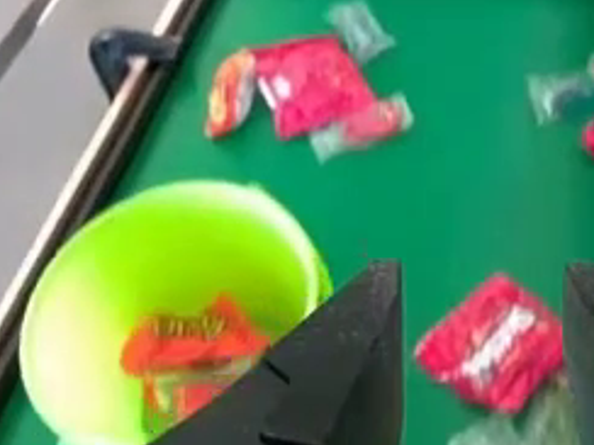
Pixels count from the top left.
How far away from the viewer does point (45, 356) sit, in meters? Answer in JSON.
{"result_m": 0.413}
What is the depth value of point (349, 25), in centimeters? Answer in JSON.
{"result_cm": 65.9}
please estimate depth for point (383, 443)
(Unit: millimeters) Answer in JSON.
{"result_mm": 84}
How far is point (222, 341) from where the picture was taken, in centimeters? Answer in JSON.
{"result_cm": 47.6}
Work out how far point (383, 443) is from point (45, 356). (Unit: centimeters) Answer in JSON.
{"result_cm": 35.7}
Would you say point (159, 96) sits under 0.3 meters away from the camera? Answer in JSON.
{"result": false}
